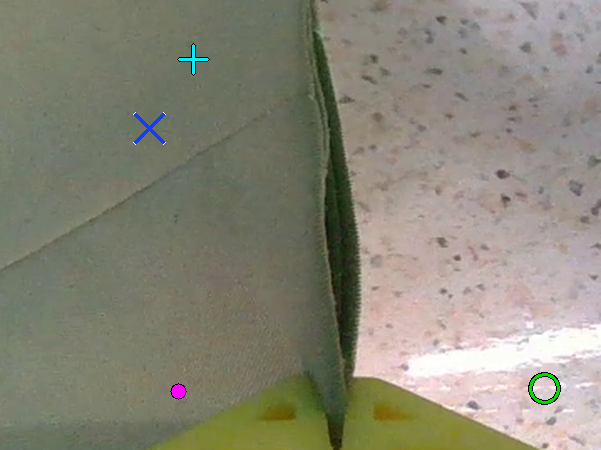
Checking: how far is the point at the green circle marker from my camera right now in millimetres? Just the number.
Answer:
140
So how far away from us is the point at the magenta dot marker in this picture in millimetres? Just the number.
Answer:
170
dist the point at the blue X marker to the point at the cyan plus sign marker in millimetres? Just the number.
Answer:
22
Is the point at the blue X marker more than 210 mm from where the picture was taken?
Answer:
No.
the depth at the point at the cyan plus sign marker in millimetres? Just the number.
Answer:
154
